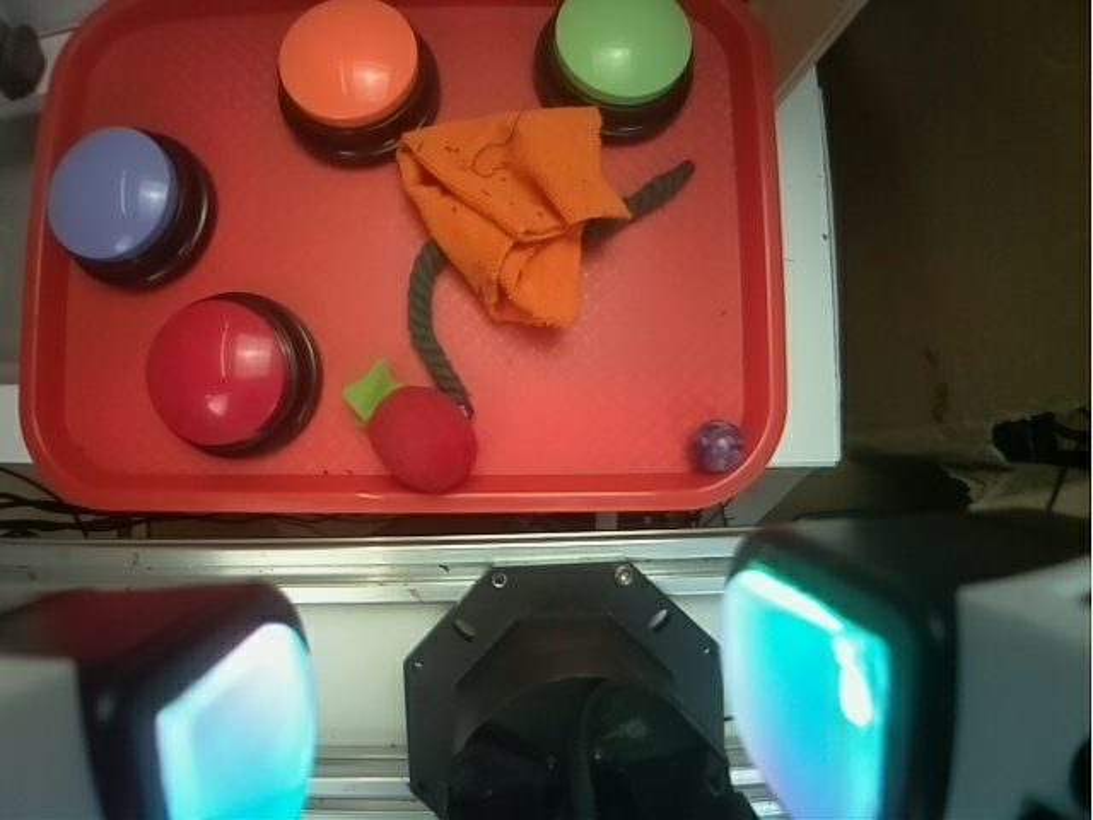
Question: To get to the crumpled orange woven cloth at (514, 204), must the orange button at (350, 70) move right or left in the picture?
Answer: Right.

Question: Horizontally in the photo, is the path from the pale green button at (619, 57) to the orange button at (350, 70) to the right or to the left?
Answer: Left.

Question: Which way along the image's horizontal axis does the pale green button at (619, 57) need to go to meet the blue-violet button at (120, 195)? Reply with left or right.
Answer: Left.

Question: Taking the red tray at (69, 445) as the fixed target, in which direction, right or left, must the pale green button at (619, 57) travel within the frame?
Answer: Left.

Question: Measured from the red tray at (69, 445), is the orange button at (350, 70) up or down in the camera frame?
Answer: Up.

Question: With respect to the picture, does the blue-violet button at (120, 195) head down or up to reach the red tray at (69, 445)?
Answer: Down.

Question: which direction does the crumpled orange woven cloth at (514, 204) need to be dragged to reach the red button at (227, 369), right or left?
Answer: Left.

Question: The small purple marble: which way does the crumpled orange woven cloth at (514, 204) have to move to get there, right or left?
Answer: Right.

